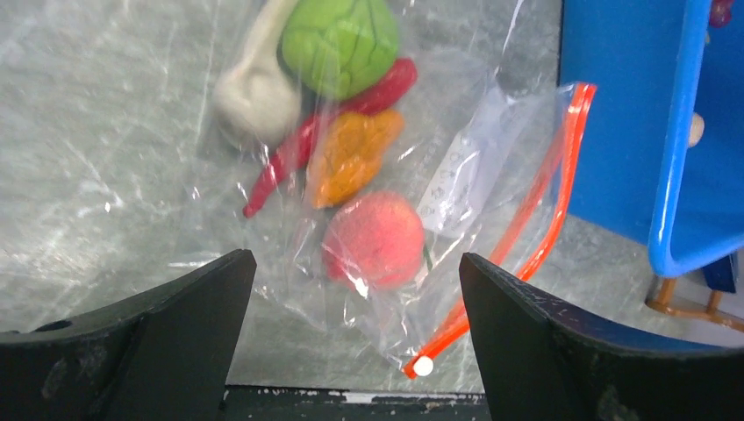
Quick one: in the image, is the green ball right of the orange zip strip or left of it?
Left

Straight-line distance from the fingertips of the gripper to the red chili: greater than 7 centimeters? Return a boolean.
True

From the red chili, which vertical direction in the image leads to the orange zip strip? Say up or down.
Down

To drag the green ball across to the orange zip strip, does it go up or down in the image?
Down

